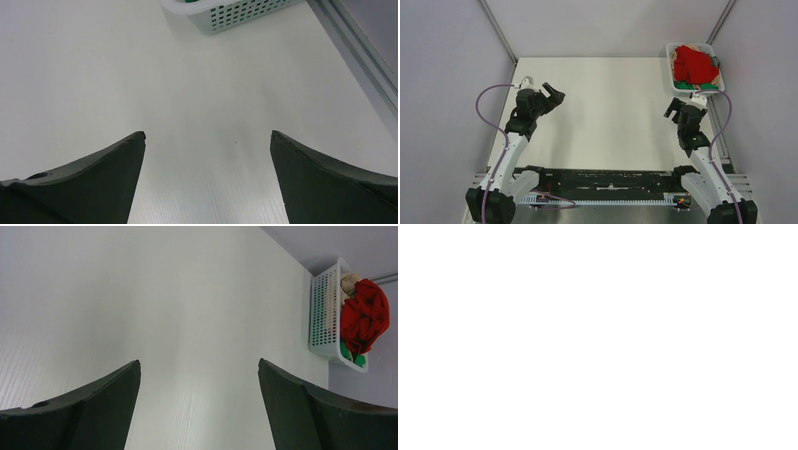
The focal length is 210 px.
1. how far do I still have to push forward to be even with the metal rail near (376, 75)
In m, please.
0.138
2. Relative to where the hand is now, is the metal rail near (376, 75) left or right?
right
